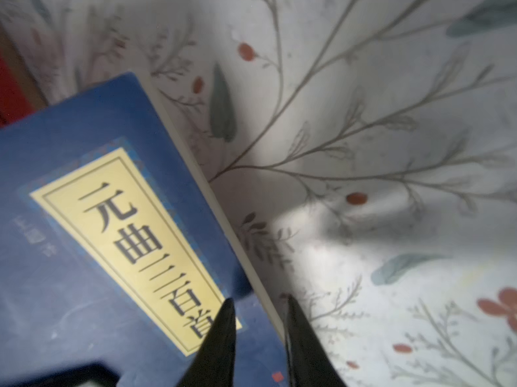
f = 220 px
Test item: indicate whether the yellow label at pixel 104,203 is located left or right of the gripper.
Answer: left
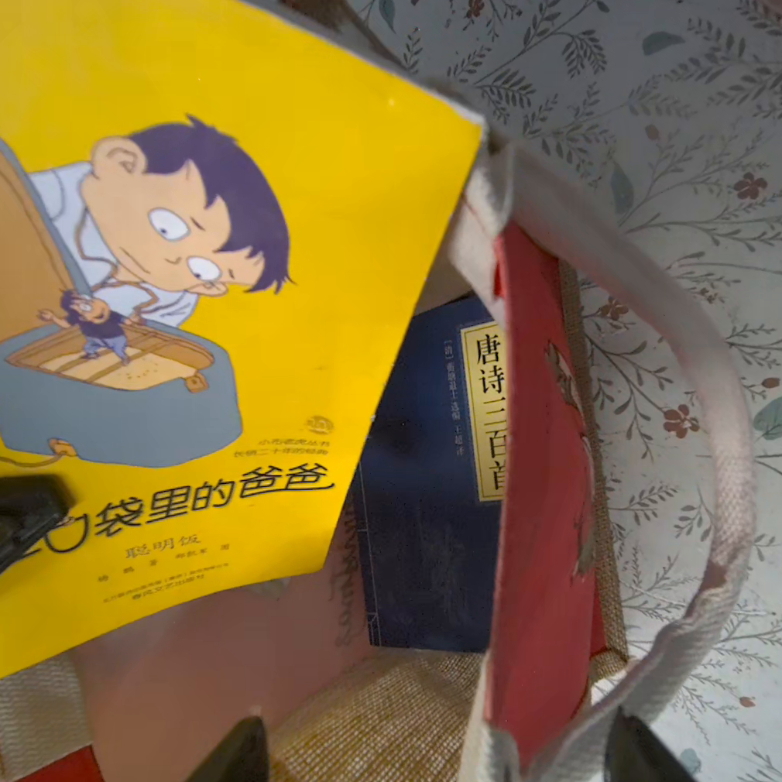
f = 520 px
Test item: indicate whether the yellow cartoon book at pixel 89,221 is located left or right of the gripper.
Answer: left
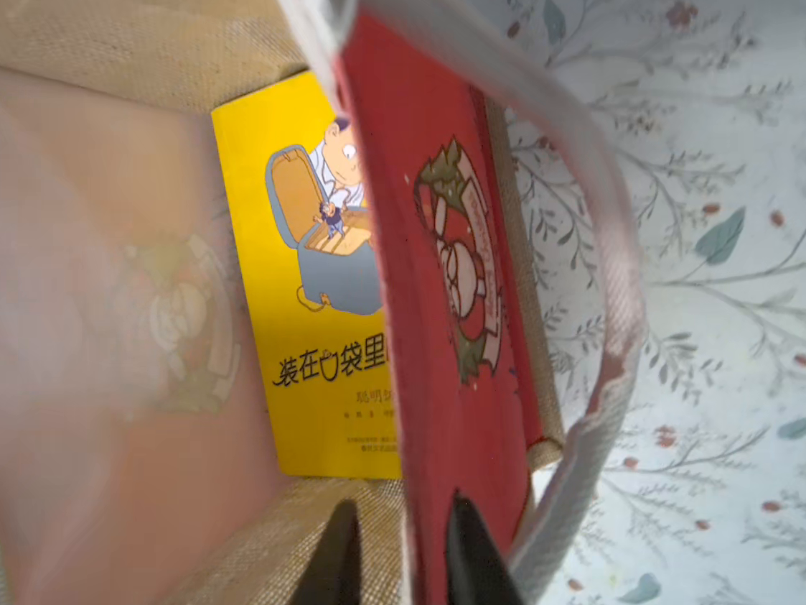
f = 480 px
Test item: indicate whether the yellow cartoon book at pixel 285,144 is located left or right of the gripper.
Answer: left
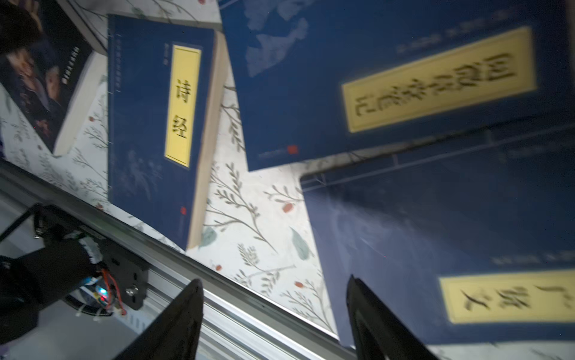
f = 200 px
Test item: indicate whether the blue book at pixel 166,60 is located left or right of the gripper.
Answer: left
